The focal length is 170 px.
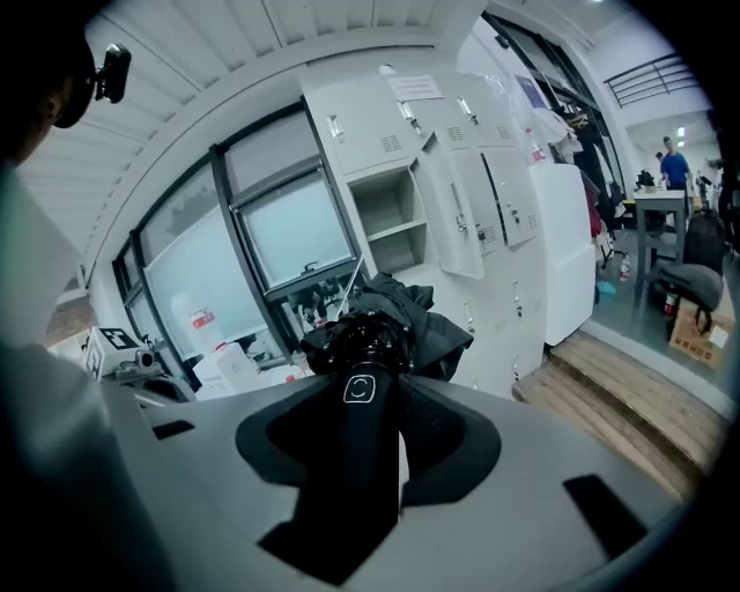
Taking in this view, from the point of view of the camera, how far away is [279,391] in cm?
7.2

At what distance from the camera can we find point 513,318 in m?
0.739

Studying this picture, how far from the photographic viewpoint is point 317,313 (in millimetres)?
1499

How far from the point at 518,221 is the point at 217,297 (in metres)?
2.344

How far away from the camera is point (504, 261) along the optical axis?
2.200ft

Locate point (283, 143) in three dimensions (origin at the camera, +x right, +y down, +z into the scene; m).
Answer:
(-0.749, -1.297, 1.145)

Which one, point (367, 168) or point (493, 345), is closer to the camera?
point (367, 168)

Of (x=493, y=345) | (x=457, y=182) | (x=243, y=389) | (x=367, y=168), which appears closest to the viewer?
(x=457, y=182)

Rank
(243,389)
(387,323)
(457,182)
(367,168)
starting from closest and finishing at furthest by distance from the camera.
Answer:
1. (387,323)
2. (457,182)
3. (367,168)
4. (243,389)

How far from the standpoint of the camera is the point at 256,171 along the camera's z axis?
1.185 m

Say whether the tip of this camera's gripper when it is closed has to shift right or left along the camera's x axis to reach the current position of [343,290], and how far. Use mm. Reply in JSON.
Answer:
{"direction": "left", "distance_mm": 214}

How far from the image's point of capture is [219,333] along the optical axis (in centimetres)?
106.2

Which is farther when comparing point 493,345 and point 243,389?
point 243,389

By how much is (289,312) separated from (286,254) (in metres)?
0.518

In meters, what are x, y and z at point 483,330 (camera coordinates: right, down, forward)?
(0.545, 0.176, 0.743)

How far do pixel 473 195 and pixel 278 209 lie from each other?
140.3cm

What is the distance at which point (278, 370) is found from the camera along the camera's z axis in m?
1.509

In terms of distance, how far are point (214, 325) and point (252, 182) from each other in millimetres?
1229

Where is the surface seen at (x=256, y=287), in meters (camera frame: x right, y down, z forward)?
(-0.962, -0.051, 1.319)

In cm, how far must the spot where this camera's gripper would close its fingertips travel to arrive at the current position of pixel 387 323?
4.0

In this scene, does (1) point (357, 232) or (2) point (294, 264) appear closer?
(1) point (357, 232)

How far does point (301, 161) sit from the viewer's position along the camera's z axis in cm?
112.9

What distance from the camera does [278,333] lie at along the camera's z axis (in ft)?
4.667

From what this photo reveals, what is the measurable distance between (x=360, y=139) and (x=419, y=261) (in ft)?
2.251

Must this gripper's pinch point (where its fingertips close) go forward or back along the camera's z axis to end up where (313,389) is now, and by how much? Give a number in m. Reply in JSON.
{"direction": "back", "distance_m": 0.024}

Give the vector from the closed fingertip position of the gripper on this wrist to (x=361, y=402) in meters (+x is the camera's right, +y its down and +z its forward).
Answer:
(0.002, 0.012, -0.013)

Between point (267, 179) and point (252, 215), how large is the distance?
33.4cm
